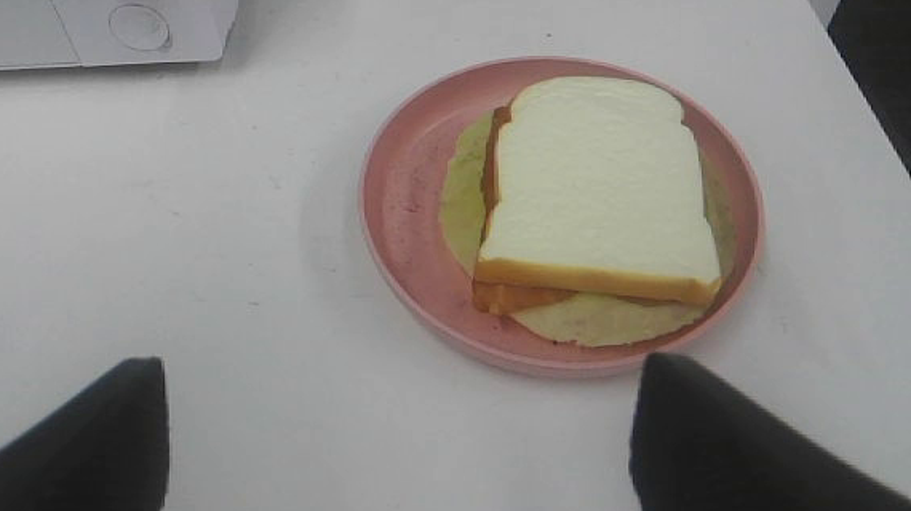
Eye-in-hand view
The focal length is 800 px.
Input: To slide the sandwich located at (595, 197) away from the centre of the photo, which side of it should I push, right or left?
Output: left
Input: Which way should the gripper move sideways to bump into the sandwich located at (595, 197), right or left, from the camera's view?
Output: right
